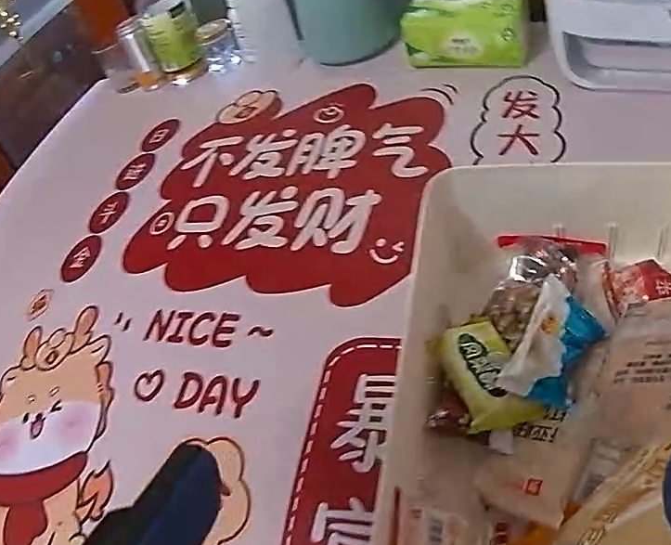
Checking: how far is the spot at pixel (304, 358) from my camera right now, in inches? Maybe 16.1in.
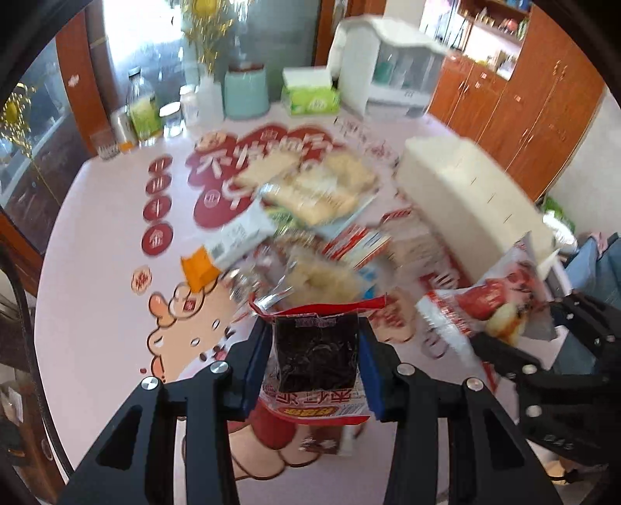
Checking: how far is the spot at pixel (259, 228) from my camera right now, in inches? Maybe 10.1in.
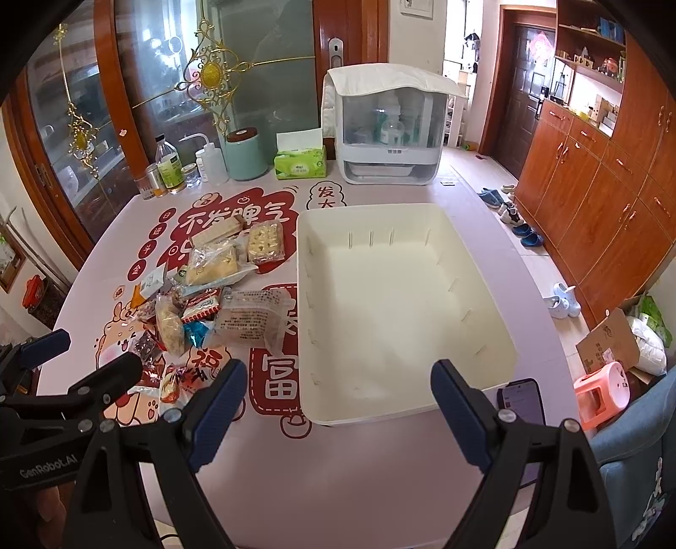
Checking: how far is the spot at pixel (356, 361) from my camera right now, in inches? Maybe 13.2in.
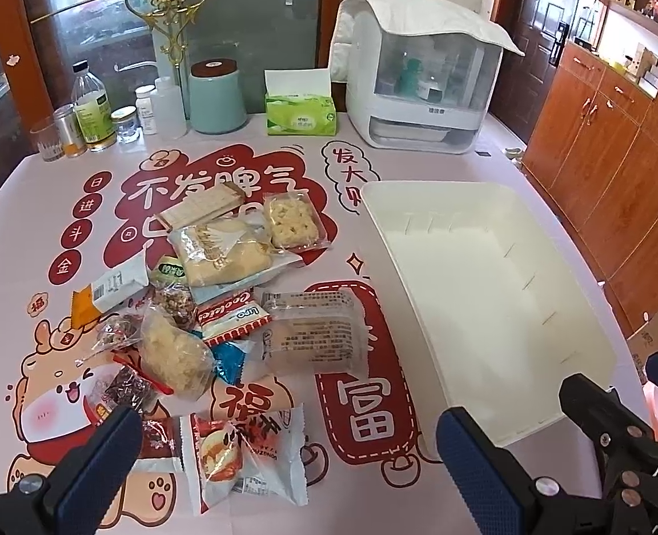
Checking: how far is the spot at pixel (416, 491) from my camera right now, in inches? Maybe 10.7in.
